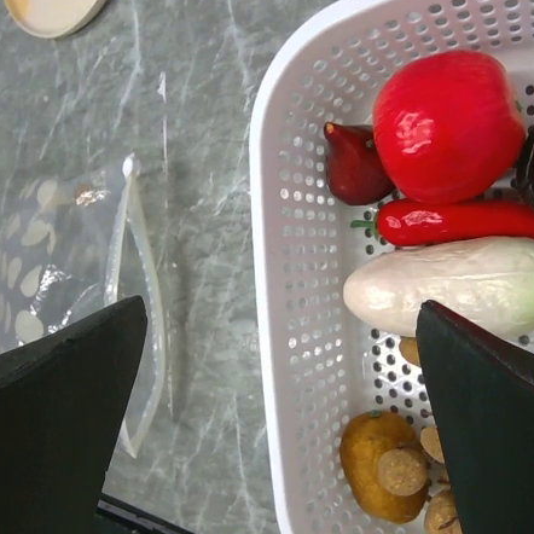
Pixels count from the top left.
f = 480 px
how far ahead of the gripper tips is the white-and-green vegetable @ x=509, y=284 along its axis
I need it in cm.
Roughly 6.0 cm.
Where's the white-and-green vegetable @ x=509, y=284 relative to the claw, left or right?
My answer: right.
